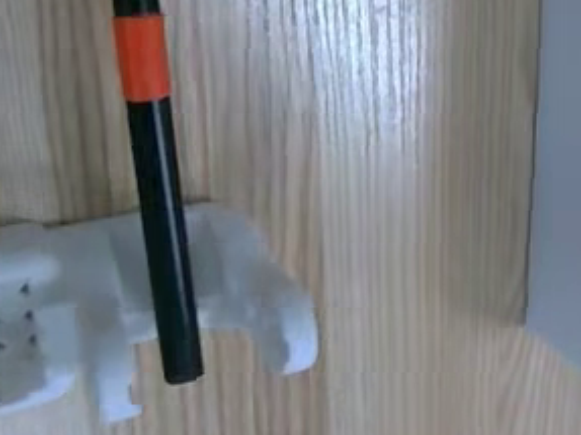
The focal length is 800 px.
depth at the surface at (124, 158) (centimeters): 23.0
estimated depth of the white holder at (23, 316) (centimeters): 22.5
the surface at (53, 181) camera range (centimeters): 22.5
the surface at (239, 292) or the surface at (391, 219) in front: surface at (239, 292)
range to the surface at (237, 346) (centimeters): 27.0
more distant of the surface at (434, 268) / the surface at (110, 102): surface at (434, 268)
